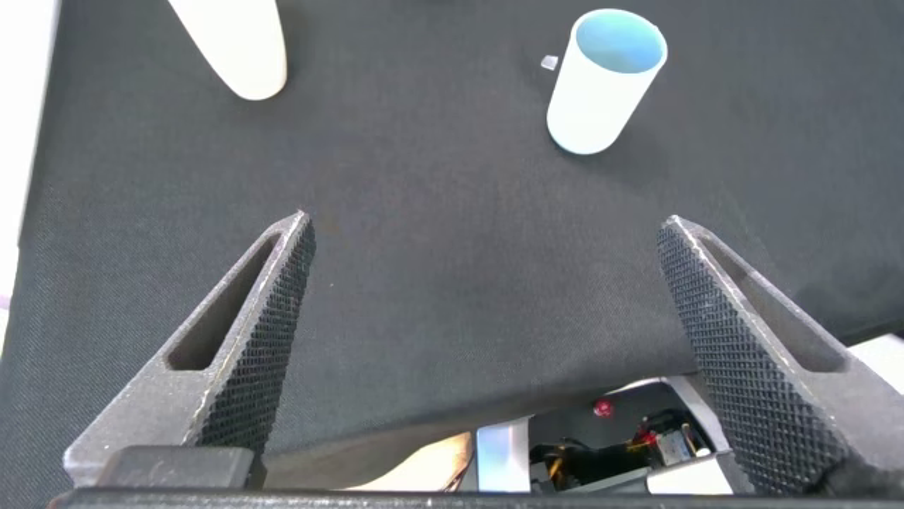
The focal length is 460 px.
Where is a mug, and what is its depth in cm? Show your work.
Pixel: (603, 79)
Endpoints: (564, 58), (638, 105)
Apparent span = sqrt((638 - 564)**2 + (105 - 58)**2) = 88 px
Actual span ~ 6.8 cm
Depth = focal length * actual span / apparent span = 460 * 6.8 / 88 = 35.5 cm
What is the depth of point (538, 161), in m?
0.403
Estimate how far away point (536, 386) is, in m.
0.317
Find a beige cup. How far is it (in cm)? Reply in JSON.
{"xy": [233, 43], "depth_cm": 35.7}
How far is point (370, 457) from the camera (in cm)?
31.8
